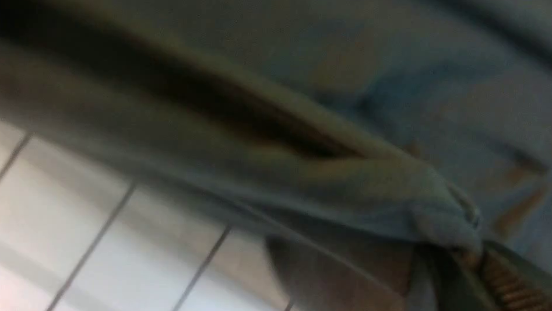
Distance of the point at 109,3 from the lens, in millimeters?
Around 214 millimeters.

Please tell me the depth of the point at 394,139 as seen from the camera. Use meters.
Around 0.260 meters.

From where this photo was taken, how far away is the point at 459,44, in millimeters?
Around 263 millimeters.

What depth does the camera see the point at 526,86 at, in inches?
Around 10.9 inches.

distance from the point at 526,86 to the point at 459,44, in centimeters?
Around 4.6 centimeters.

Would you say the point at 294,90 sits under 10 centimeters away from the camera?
No.

